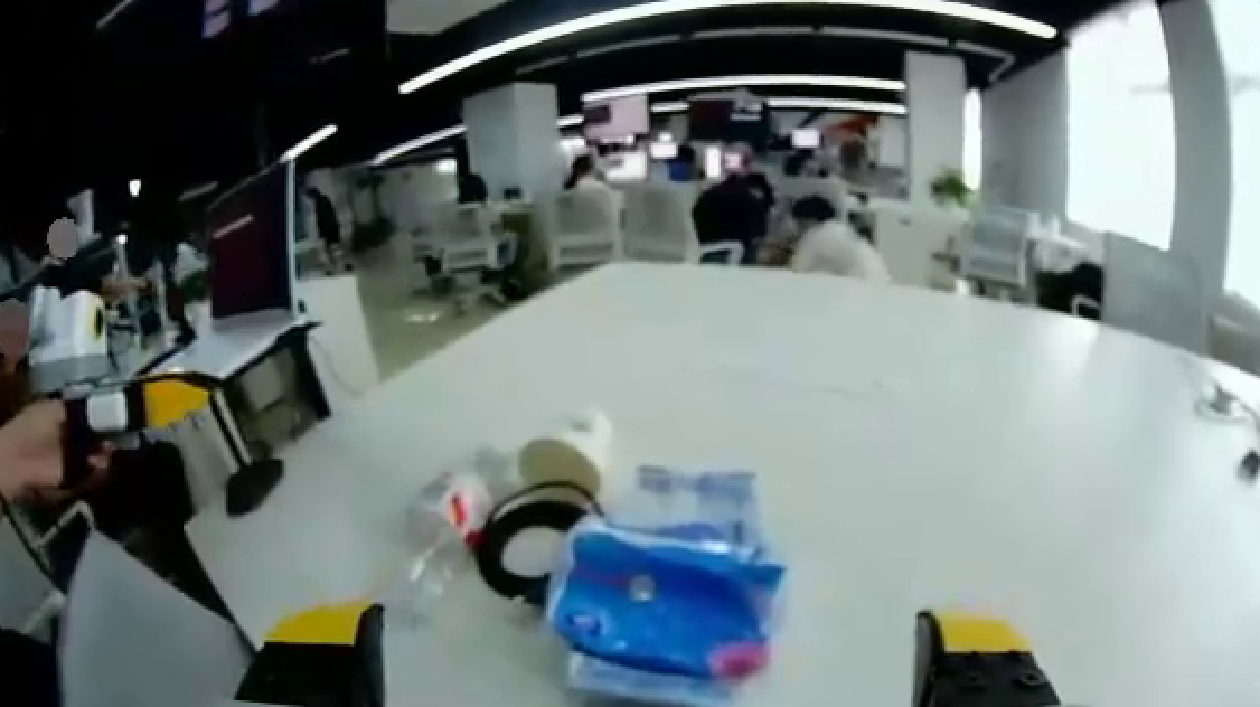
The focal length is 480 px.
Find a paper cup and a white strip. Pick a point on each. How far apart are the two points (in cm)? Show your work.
Paper cup: at (576, 453), depth ≈ 38.0 cm
White strip: at (715, 81), depth ≈ 479.9 cm
Gap across the image ≈ 415.1 cm
Depth gap = 479.9 - 38.0 = 441.9 cm
Straight-line distance = √(gap across the image² + depth gap²) = √(415.1² + 441.9²) = 606.3 cm
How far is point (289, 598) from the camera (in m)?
0.304
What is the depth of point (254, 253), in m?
0.529
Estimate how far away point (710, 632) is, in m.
0.254
